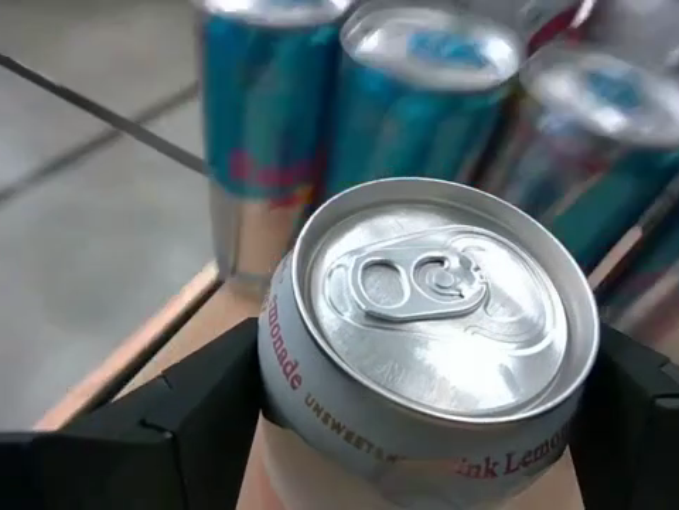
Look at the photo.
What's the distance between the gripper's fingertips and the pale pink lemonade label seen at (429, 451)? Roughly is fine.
0.04 m

